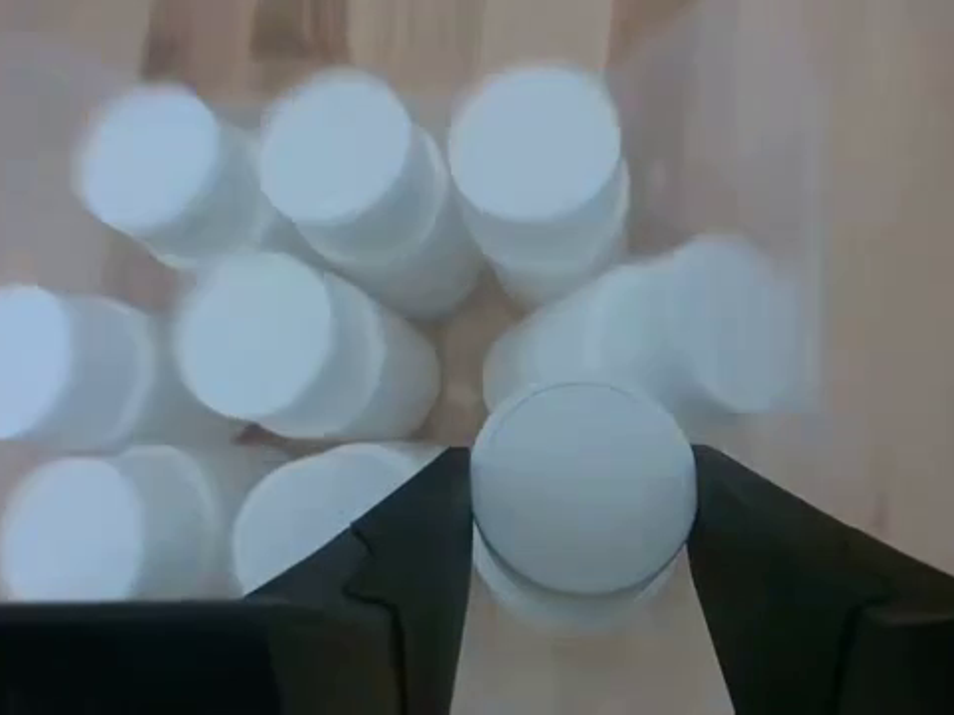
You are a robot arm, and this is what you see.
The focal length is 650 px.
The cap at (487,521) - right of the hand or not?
No

